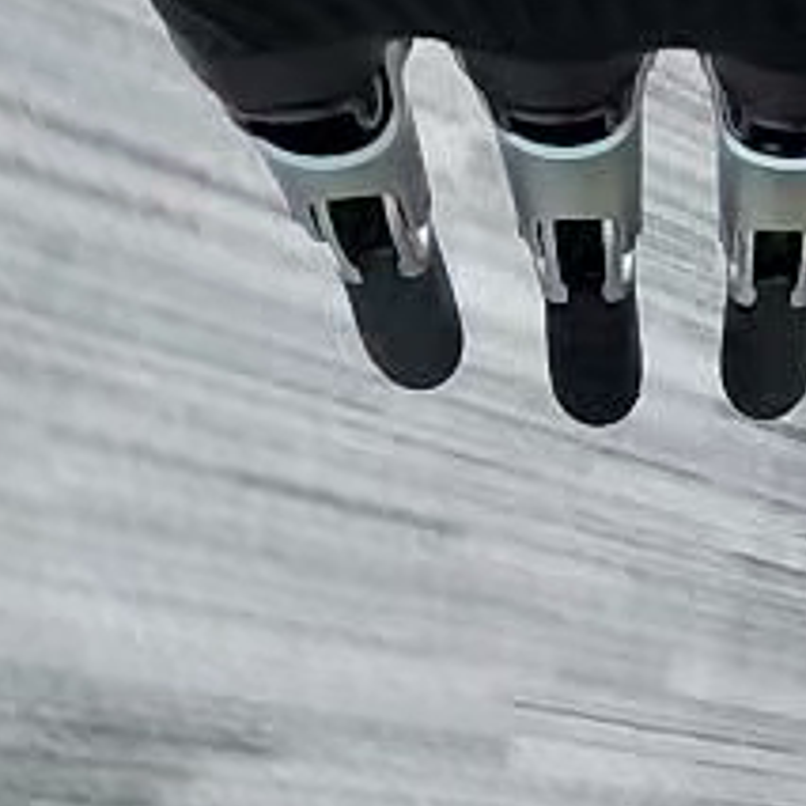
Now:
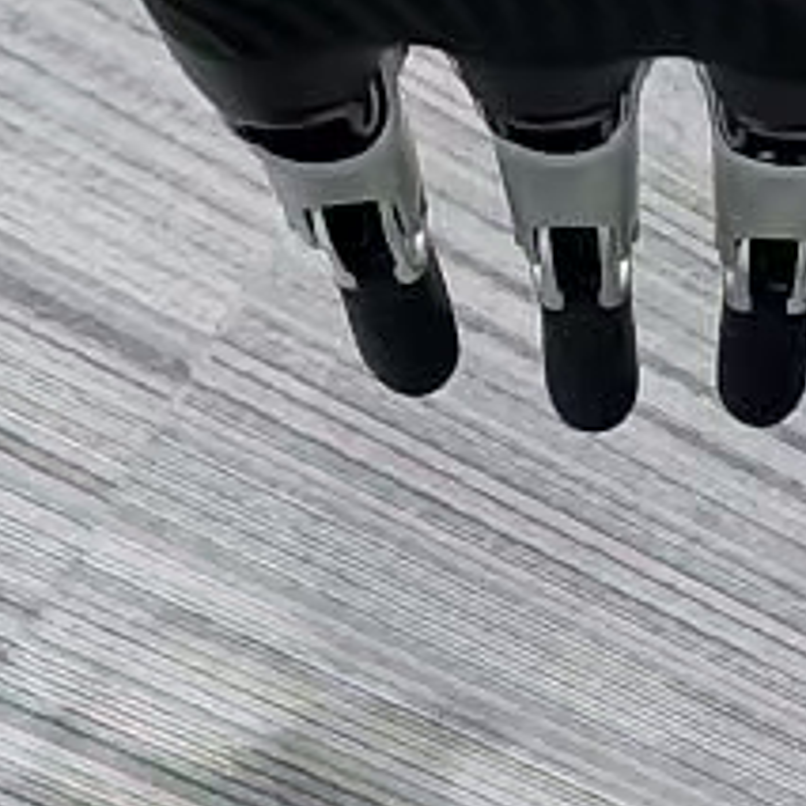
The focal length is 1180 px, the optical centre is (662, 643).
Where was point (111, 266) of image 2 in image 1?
out of view
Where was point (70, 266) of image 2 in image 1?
out of view
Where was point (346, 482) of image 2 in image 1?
out of view
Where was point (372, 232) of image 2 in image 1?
on the gripper
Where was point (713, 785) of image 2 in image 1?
[114, 522]
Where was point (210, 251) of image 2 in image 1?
out of view
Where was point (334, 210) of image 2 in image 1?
on the gripper
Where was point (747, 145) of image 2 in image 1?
on the gripper
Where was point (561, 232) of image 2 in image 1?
on the gripper
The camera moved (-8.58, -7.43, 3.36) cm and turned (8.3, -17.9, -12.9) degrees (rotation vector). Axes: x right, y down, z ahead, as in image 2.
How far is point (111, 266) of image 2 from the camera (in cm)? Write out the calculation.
In image 1: out of view, so can't triangulate
Depth by eye ~ 54.3 cm
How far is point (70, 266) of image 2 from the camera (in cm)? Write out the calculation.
In image 1: out of view, so can't triangulate
Depth by eye ~ 53.9 cm
